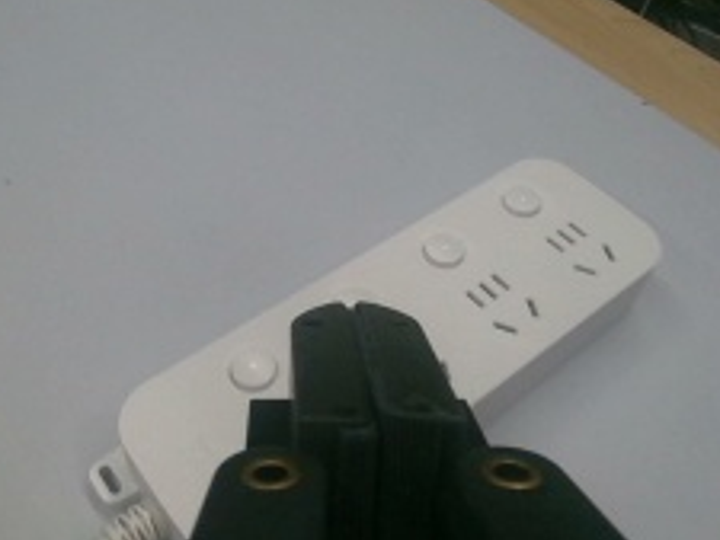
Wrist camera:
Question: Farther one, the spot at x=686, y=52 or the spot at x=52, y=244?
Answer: spot at x=686, y=52

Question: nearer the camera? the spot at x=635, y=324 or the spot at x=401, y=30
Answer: spot at x=635, y=324

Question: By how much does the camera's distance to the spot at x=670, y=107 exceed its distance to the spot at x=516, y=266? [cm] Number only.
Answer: 14.9

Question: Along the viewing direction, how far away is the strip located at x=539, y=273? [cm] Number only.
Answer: 25.6

